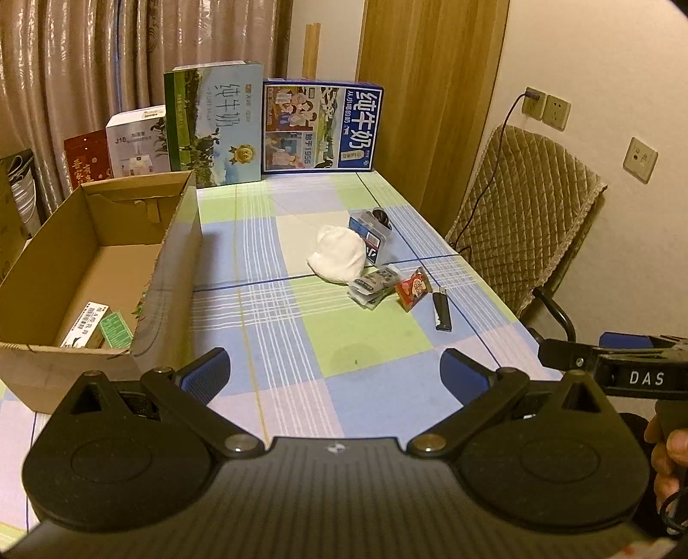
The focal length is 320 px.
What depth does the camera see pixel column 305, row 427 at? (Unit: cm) 29.3cm
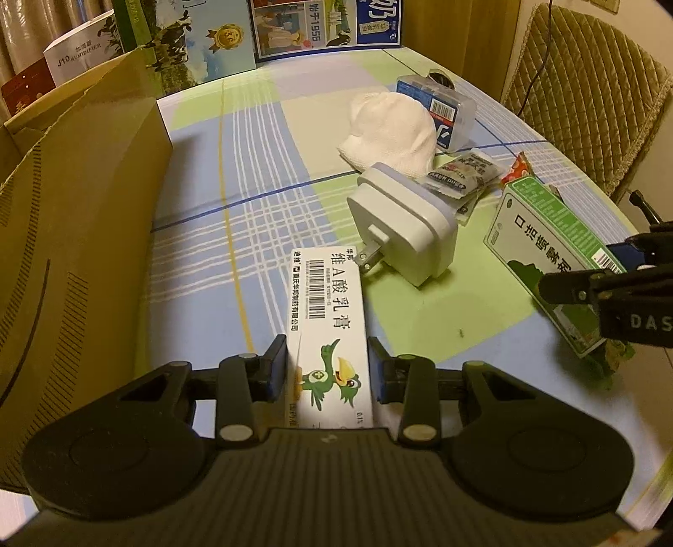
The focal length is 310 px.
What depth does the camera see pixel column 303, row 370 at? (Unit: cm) 13.3cm
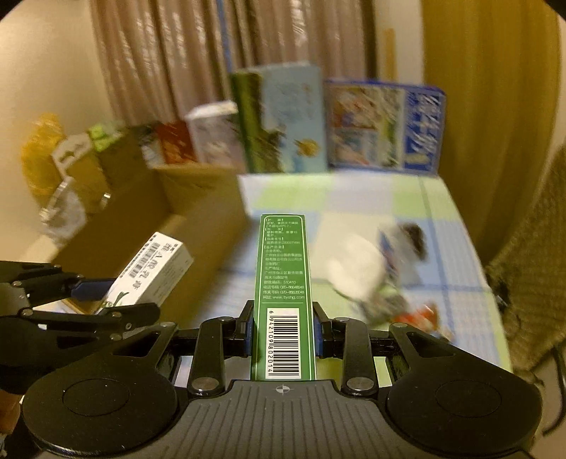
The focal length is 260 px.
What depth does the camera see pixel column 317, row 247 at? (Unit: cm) 44.3cm
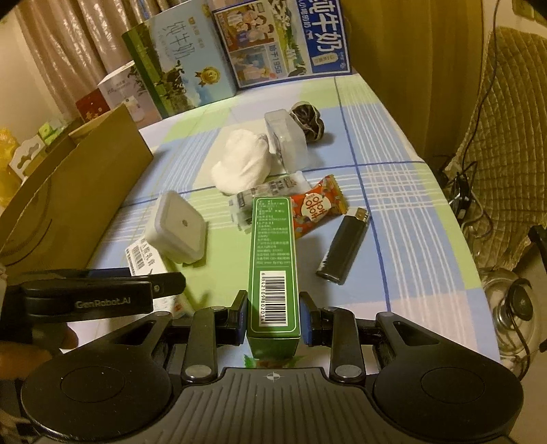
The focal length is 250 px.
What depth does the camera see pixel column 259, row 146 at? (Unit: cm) 28.9cm
